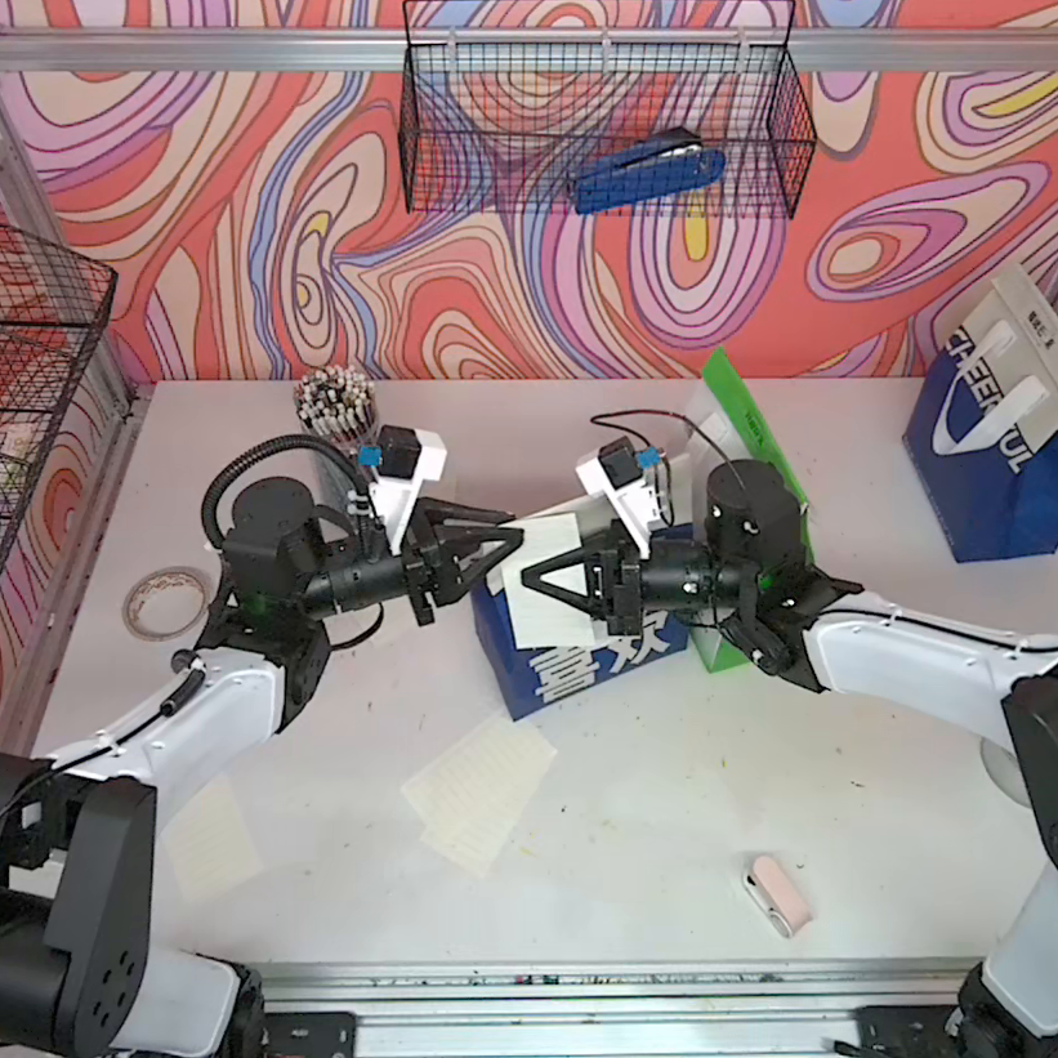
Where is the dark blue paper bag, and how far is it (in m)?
(986, 480), 0.958 m
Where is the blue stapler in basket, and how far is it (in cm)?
(675, 160), 90.5 cm
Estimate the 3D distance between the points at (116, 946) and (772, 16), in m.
0.926
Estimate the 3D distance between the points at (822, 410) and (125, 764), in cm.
98.4
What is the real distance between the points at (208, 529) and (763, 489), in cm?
39.4
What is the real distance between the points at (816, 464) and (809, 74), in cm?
44.0
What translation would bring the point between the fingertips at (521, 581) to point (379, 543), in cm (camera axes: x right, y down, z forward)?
-10.9, -3.7, -6.4
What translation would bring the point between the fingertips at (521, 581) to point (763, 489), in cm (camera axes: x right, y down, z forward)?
18.0, -7.9, -9.6
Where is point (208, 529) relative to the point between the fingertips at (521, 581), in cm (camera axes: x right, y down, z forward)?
-20.7, -5.3, -16.4
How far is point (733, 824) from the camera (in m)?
0.877
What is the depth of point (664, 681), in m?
0.940
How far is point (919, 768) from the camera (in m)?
0.908
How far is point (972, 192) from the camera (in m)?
1.052
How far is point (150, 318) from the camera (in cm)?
117.7
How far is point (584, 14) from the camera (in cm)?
91.6
